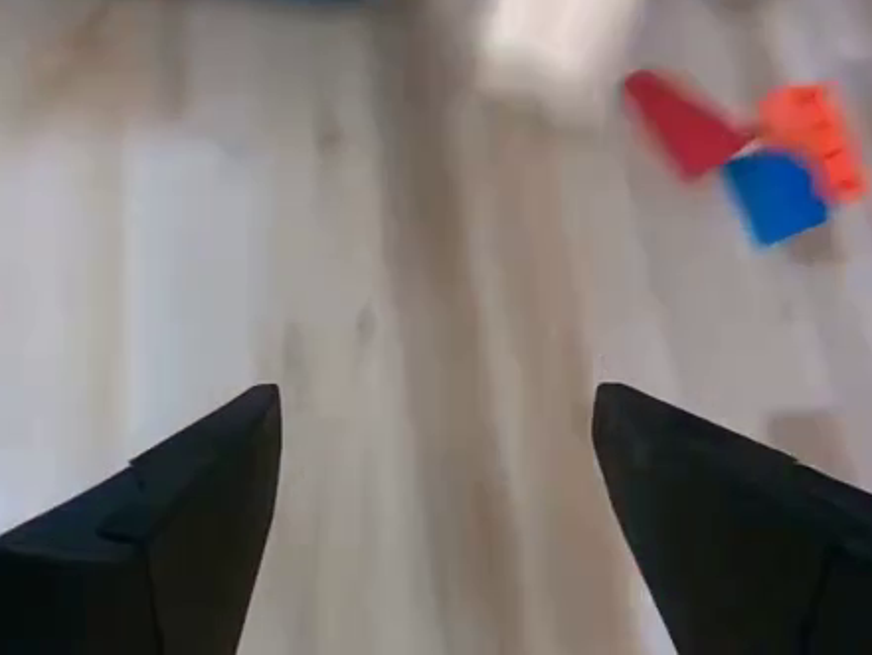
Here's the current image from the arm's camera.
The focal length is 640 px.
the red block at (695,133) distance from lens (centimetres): 30.2
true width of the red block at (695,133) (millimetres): 30
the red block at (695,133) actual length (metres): 0.054
